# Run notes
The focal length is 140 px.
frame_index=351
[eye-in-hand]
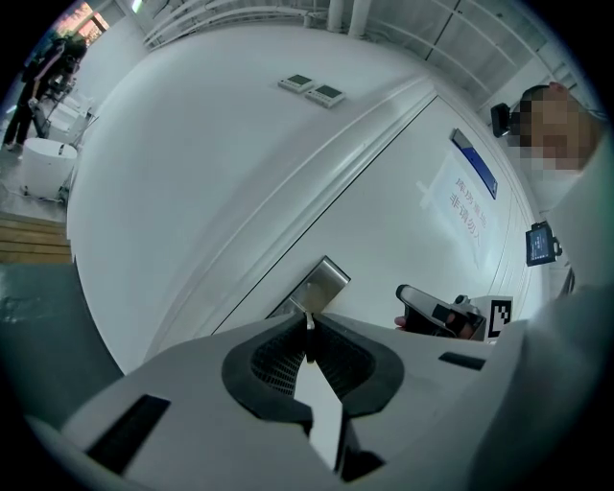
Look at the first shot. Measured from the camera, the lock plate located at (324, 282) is 27.2 cm away.
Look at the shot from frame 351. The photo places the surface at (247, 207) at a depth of 26.8 cm.
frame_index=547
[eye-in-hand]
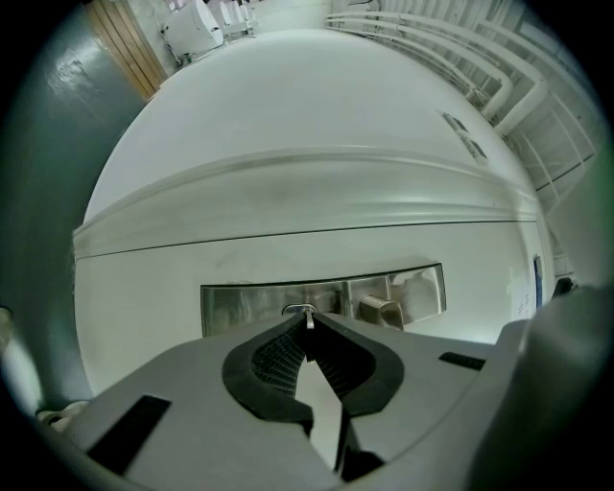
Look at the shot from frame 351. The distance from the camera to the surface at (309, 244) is 28.3 cm.
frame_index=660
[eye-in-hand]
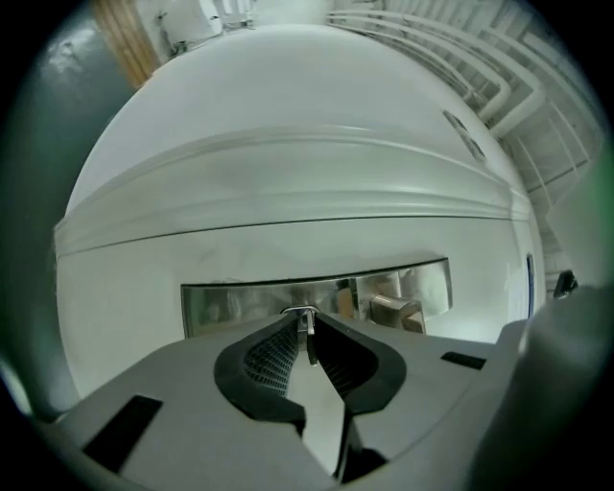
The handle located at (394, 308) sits 8.9 cm from the camera.
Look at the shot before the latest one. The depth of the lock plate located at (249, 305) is 14.8 cm.
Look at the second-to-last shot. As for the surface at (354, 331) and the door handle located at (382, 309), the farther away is the door handle located at (382, 309).
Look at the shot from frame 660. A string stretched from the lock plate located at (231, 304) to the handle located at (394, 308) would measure 13.7 cm.
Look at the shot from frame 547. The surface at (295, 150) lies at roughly 18.1 cm from the camera.
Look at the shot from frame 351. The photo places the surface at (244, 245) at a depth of 26.3 cm.
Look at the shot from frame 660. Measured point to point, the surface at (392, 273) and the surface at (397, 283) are 1.2 cm apart.
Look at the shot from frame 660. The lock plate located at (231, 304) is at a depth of 12.1 cm.
